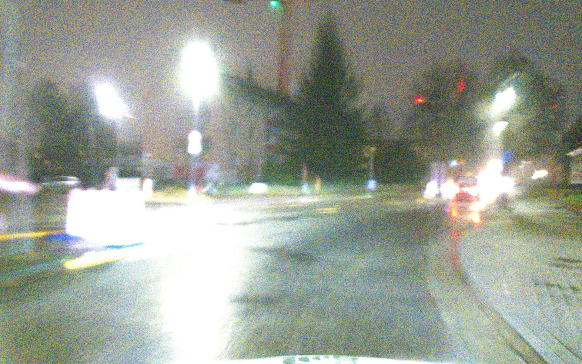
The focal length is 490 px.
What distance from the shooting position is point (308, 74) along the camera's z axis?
51942 millimetres

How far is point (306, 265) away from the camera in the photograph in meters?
8.14

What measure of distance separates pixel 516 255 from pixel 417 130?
178 feet

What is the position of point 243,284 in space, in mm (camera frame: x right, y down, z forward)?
(-716, 1372, 6706)

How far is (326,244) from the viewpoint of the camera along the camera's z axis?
10.8m

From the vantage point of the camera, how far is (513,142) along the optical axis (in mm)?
35655

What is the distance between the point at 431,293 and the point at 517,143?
107ft

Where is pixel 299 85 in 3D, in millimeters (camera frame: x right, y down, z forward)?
(381, -9416, 51569)

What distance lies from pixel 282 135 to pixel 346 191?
15.7m

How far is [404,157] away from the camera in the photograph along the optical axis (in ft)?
254

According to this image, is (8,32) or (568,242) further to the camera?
(568,242)

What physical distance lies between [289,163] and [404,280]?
41593 millimetres

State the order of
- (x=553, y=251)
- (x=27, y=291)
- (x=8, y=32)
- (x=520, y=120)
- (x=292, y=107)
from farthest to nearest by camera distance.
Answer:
(x=292, y=107) → (x=520, y=120) → (x=553, y=251) → (x=8, y=32) → (x=27, y=291)

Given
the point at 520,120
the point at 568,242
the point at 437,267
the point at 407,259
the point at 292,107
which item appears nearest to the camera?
the point at 437,267

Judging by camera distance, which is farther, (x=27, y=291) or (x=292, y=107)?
(x=292, y=107)

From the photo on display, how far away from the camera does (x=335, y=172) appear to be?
52.1 m

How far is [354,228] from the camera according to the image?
14516 millimetres

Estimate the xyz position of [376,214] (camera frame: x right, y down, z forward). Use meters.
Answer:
(3.32, 1.37, 20.14)

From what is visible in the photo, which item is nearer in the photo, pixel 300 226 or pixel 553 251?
pixel 553 251

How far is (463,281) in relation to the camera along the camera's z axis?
24.1 ft

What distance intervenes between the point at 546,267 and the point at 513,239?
14.4ft

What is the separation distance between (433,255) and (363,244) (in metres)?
1.56

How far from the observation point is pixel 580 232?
49.3 feet
